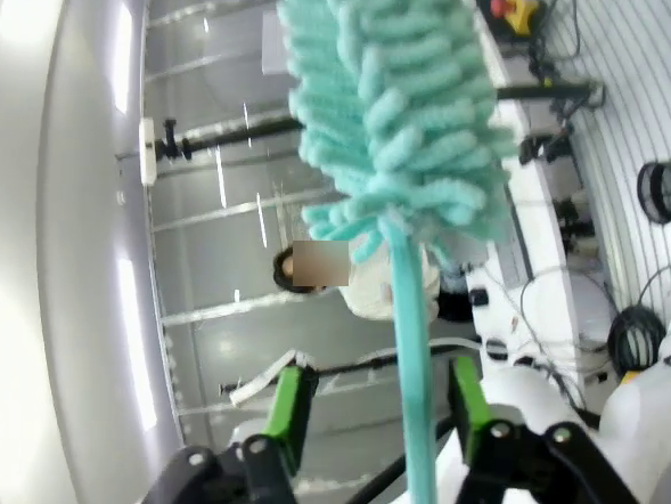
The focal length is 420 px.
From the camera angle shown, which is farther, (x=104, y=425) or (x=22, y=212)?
(x=104, y=425)

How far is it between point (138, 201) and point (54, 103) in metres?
0.945

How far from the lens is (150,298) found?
2.472m

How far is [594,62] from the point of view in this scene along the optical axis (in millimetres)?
540

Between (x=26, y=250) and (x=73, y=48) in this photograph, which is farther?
(x=73, y=48)

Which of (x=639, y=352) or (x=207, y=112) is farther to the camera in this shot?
(x=207, y=112)

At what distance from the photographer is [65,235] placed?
5.815ft

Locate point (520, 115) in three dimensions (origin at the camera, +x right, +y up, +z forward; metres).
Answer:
(0.351, 0.260, 0.707)

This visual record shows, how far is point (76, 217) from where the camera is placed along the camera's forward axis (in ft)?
6.190

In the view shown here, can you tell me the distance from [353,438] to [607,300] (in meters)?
2.175

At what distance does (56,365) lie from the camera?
4.991 feet

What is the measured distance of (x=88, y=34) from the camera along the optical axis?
2103 millimetres

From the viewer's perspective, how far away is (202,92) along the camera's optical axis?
109.69 inches

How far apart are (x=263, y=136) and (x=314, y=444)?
2391mm

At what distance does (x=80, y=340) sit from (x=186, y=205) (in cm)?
112.5

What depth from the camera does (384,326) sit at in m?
2.468

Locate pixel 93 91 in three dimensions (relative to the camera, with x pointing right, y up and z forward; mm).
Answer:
(-1498, 1020, 2155)
